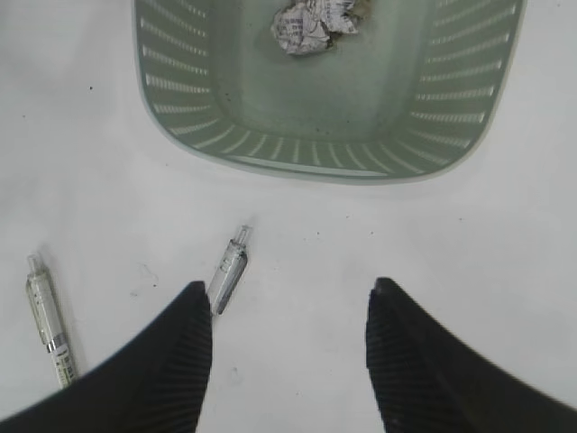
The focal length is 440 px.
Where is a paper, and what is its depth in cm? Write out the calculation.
Location: (305, 27)
Opposite edges: (271, 27), (356, 27)
Span in pixels = 356 - 271 = 85 px
Real span: about 4.7 cm
Distance from the camera = focal length * real span / span in pixels = 440 * 4.7 / 85 = 24.3 cm
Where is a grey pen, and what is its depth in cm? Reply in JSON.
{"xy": [39, 283], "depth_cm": 28.1}
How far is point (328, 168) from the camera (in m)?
0.196
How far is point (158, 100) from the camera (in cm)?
18.9
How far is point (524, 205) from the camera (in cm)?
27.7
